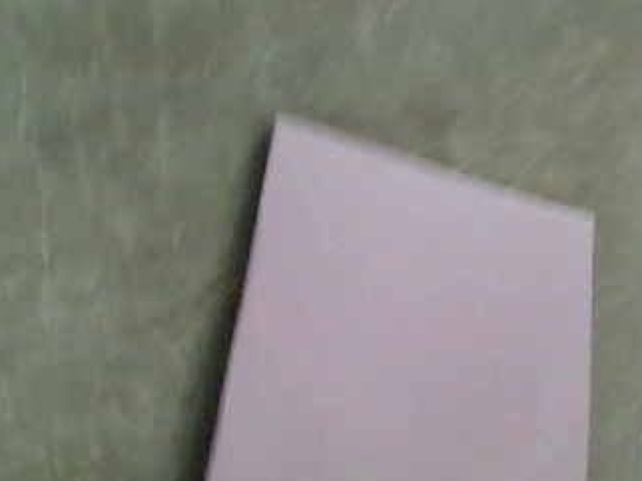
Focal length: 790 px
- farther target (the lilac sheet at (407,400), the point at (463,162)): point at (463,162)
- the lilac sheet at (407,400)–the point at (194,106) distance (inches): 3.5
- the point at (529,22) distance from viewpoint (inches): 12.8
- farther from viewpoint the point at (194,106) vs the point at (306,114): point at (306,114)
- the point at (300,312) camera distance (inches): 7.6
